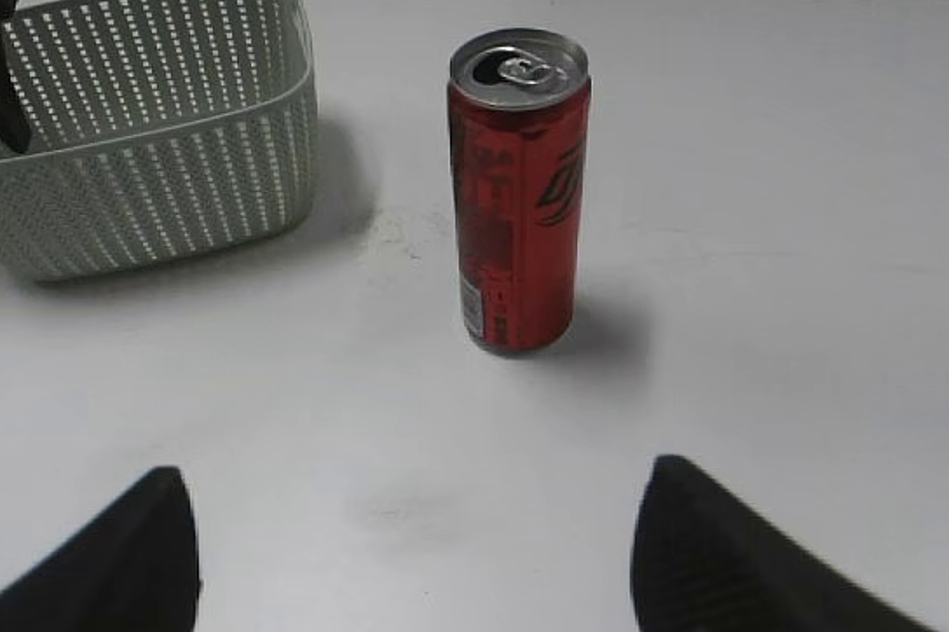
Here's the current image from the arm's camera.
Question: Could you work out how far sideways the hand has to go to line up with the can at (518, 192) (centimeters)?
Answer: Right: 4.2 cm

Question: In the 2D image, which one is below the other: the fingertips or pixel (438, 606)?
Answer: Pixel (438, 606)

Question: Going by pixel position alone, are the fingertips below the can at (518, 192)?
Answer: Yes

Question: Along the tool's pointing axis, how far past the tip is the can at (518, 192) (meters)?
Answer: 0.218 m

